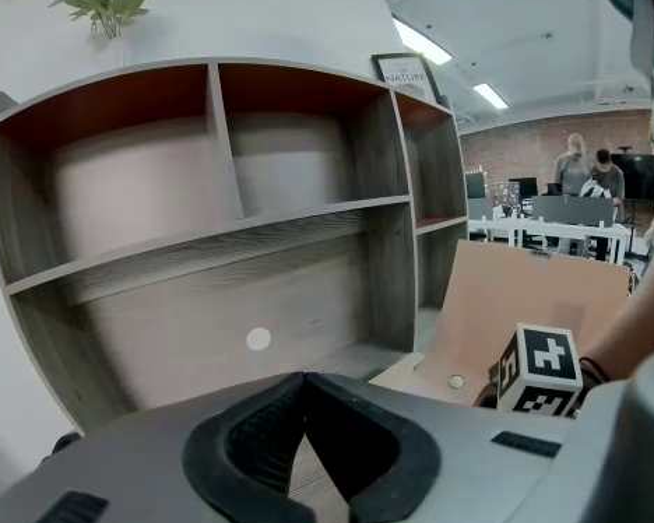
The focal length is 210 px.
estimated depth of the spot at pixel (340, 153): 45.1cm
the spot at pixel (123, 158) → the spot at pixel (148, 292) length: 23.0cm
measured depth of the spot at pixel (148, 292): 28.1cm
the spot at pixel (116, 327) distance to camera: 25.2cm
